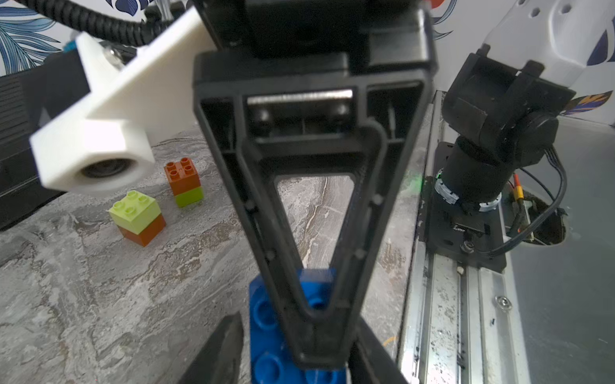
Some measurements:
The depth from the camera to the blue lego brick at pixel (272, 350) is nine centimetres.
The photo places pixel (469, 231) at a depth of thirty centimetres.
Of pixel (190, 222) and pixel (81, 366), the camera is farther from pixel (190, 222).
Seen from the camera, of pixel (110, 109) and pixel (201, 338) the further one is pixel (201, 338).
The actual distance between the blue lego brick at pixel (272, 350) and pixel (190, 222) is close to twenty-four centimetres.
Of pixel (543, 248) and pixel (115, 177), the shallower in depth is pixel (115, 177).
